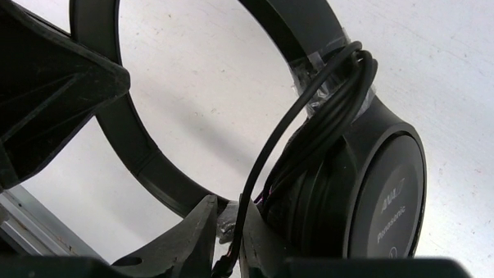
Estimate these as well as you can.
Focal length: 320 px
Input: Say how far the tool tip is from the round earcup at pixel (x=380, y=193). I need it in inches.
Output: ~2.6 inches.
